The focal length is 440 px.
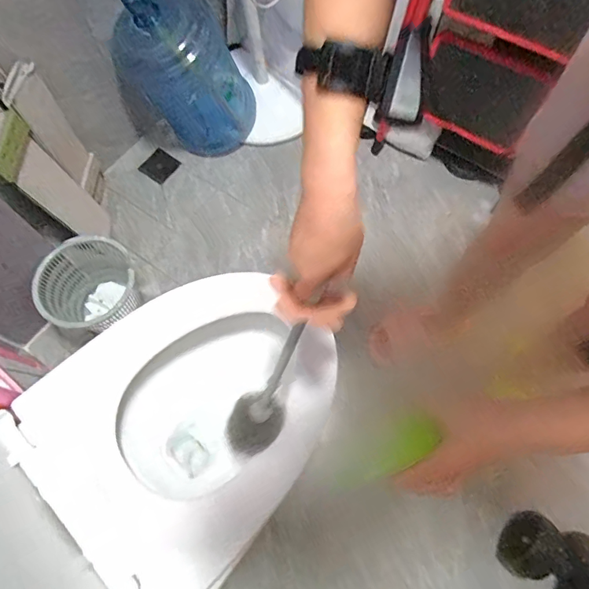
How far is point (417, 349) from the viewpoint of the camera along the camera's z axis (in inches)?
41.53

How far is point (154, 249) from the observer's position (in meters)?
1.224

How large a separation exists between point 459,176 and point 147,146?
0.971 meters

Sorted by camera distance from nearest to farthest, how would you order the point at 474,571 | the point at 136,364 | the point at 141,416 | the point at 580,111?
the point at 580,111
the point at 136,364
the point at 141,416
the point at 474,571

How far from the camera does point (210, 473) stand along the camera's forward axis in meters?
0.807

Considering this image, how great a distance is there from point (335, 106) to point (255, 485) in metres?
0.512

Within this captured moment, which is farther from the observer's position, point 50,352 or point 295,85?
point 295,85

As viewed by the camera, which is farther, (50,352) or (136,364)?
(50,352)

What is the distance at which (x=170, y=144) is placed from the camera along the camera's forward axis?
143.4 cm

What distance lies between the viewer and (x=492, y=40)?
986 millimetres

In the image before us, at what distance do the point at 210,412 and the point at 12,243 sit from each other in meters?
0.545

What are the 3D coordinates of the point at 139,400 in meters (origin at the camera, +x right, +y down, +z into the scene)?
(-0.275, 0.187, 0.775)

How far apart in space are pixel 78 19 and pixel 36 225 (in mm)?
531

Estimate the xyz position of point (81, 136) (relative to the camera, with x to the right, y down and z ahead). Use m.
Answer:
(-0.593, -0.441, 1.218)

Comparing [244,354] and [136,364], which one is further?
[244,354]

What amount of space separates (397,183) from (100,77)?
2.819ft

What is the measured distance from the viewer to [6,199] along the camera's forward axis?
0.893 metres

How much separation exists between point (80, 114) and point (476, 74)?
101.7cm

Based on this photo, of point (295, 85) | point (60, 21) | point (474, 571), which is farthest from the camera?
point (295, 85)

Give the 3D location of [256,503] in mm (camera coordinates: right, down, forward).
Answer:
(-53, 290, 609)

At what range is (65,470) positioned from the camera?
23.99 inches

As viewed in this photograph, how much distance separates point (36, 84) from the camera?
0.977 meters

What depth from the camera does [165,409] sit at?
800mm
